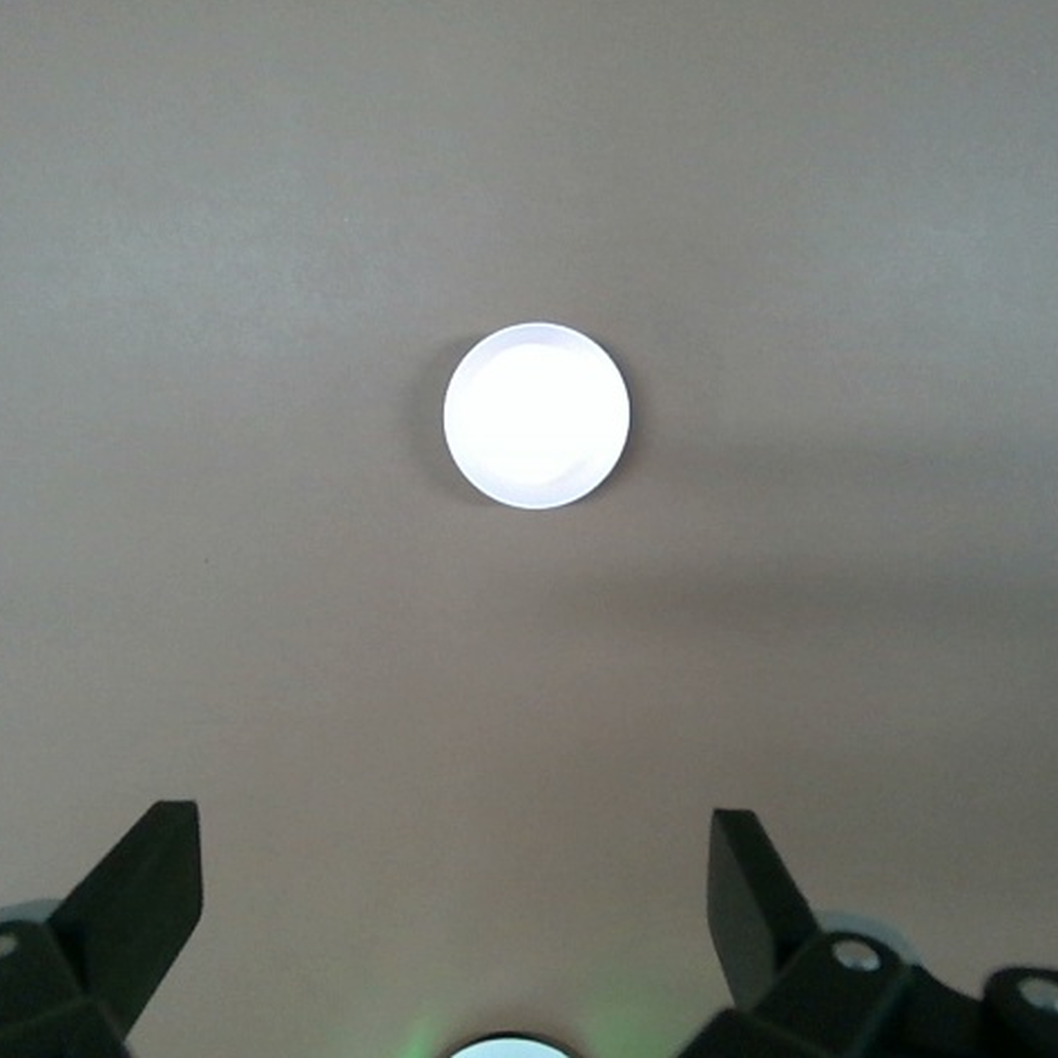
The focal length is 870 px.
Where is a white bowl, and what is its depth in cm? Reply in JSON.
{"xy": [536, 418], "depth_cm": 60.0}
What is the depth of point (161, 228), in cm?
57.6
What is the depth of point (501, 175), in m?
0.571
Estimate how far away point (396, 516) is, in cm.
61.4
